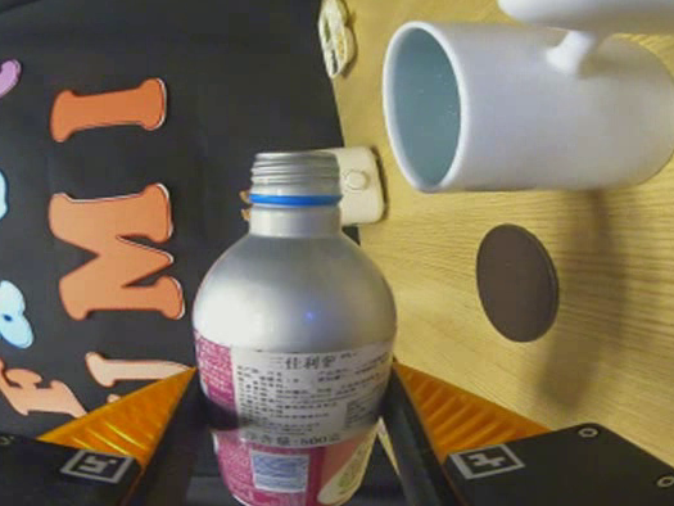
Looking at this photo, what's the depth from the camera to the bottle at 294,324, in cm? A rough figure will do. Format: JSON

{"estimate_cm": 10}

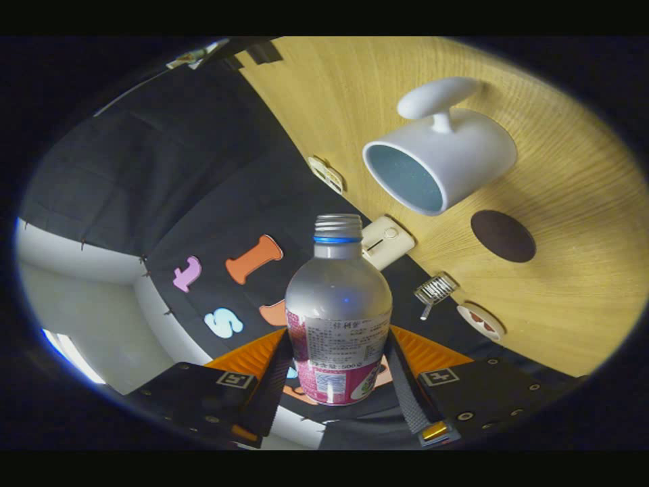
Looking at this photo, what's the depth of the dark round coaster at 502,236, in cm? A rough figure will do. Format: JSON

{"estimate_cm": 19}

